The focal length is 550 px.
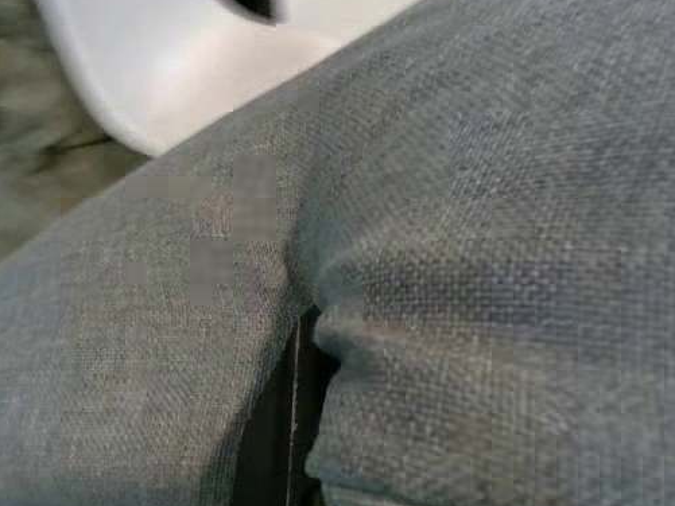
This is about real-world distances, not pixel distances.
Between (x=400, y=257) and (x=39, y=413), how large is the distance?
0.086m

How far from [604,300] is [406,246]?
0.91 inches

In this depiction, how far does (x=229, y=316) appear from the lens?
0.354ft

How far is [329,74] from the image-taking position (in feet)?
0.360

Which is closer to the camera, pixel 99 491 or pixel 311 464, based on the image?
pixel 311 464

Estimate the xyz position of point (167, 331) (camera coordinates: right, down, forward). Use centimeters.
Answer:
(-3.4, 1.6, 11.0)

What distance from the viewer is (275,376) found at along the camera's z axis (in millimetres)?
80

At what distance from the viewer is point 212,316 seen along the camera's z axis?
0.109m

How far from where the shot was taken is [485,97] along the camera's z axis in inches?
2.91

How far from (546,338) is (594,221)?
14 mm

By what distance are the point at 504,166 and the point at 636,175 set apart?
14mm

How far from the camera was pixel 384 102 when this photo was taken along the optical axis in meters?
0.090

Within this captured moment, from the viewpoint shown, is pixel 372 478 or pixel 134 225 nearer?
pixel 372 478

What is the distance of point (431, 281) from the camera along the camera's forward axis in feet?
0.218

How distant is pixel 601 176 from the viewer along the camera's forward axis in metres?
0.063

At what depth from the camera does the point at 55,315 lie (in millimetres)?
123

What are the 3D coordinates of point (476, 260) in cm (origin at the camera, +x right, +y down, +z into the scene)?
(1.6, 0.1, 6.4)

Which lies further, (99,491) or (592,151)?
(99,491)

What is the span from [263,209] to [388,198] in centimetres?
4.4

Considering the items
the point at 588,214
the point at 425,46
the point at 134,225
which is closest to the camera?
the point at 588,214

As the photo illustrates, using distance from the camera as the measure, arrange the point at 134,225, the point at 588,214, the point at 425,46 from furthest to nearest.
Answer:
the point at 134,225 > the point at 425,46 > the point at 588,214

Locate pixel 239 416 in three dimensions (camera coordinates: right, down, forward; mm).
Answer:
(-17, 29, 95)
